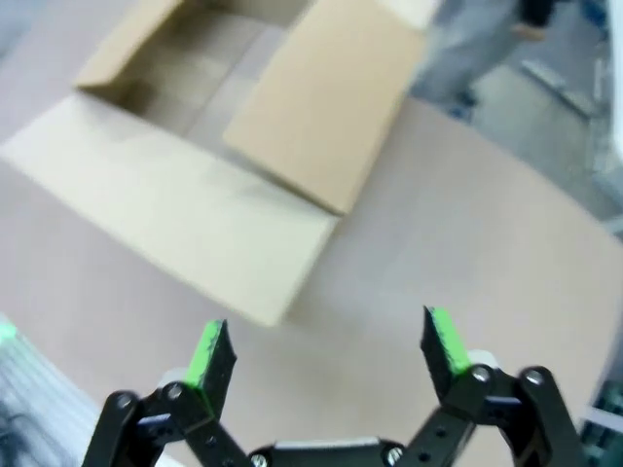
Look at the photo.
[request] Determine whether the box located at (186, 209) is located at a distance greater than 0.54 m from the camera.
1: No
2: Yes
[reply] 1
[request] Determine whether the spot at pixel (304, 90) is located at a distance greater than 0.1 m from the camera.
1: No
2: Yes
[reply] 2
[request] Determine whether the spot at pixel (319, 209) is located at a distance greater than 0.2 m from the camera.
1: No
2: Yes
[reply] 2
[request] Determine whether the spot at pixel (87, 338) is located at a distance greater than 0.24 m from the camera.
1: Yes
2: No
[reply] 1
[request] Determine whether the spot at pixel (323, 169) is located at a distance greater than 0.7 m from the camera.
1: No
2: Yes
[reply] 1
